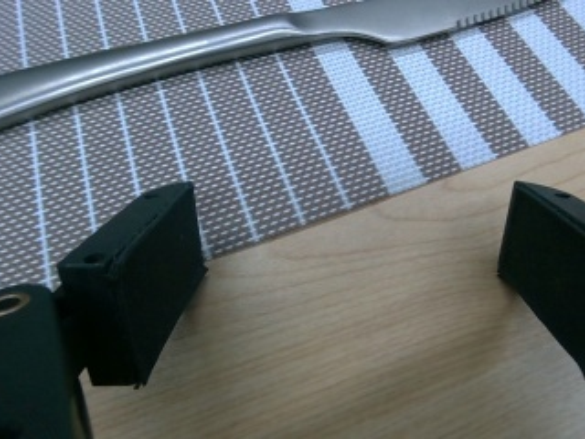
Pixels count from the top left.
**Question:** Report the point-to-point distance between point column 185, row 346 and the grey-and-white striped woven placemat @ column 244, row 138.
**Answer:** ~58 millimeters

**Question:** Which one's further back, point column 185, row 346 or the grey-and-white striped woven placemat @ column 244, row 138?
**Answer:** the grey-and-white striped woven placemat @ column 244, row 138

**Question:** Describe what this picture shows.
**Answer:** A metal knife lies on a striped woven placemat on a light wooden surface, with the dark fingers of a gripper in the foreground.

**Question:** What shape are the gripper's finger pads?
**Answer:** They are blocky and roughly rectangular.

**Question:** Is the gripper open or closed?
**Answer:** It is open.

